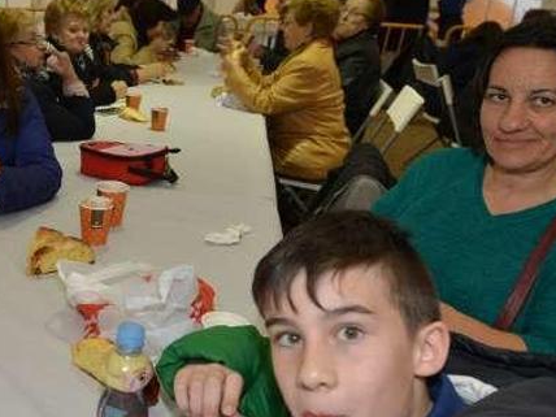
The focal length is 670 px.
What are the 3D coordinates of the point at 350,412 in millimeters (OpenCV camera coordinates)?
(105, 302, 1003)

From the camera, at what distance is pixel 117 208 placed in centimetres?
221

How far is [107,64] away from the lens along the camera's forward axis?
197 inches

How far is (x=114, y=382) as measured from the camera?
3.79 ft

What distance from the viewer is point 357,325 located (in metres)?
1.03

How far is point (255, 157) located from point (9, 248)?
1590 millimetres

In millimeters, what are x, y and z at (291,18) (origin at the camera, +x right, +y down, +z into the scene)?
(72, -1150, 4197)

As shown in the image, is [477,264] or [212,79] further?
[212,79]

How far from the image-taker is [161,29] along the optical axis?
6.15m

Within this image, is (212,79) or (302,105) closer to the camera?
(302,105)

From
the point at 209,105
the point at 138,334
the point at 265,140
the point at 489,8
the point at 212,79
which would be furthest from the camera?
the point at 489,8

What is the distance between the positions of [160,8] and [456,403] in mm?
5694

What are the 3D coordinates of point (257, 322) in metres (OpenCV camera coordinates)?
(-0.05, 0.29, 1.72)

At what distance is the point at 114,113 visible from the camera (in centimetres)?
408

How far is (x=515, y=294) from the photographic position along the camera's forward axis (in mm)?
1758

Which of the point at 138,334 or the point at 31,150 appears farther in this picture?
the point at 31,150

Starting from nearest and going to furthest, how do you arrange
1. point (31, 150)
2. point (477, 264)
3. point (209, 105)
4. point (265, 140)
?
point (477, 264)
point (31, 150)
point (265, 140)
point (209, 105)

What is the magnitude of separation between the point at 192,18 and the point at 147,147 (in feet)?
16.1

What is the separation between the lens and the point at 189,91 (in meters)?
5.15

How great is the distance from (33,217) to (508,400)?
69.6 inches

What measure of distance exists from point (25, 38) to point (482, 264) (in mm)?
2495

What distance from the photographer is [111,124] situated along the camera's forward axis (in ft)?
12.5

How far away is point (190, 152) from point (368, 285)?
240 cm
